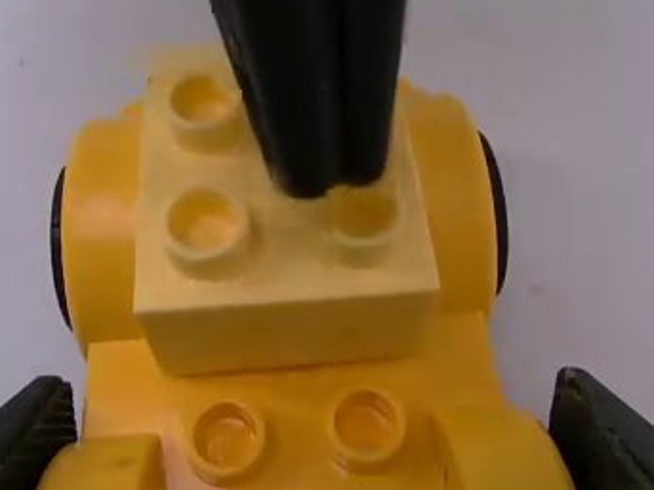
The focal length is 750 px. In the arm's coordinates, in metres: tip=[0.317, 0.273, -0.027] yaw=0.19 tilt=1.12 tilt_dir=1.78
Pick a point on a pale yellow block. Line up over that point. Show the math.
Pale yellow block: at (286, 325)
Where the gripper would land: (310, 418)
Offset right in the picture ≈ -0.002 m
Offset up in the picture ≈ 0.004 m
Picture right, in the arm's axes = (cos(yaw), sin(yaw)) = (cos(0.19), sin(0.19)) = (0.982, 0.189)
Picture up, in the arm's axes = (-sin(yaw), cos(yaw)) = (-0.189, 0.982)
Move = offset right × picture right + offset up × picture up = -0.002 × (0.982, 0.189) + 0.004 × (-0.189, 0.982) = (-0.003, 0.004) m
Target = tip + move = (0.317, 0.273) + (-0.003, 0.004) = (0.314, 0.277) m
Distance to move = √((-0.003)² + 0.004²) = 0.005 m
Lined up to begin with (within 0.02 m)? 0.005 < 0.02, so yes
